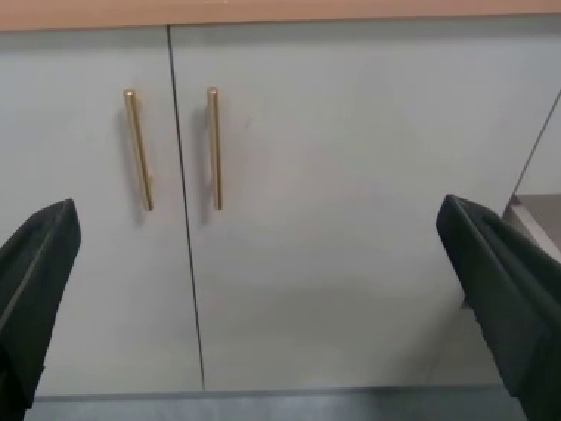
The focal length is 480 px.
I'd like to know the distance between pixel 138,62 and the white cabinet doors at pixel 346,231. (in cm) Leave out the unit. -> 34
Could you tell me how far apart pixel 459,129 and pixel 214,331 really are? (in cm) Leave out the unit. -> 46
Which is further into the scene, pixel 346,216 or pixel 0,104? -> pixel 346,216
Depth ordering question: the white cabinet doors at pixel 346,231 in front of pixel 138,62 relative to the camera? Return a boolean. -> false
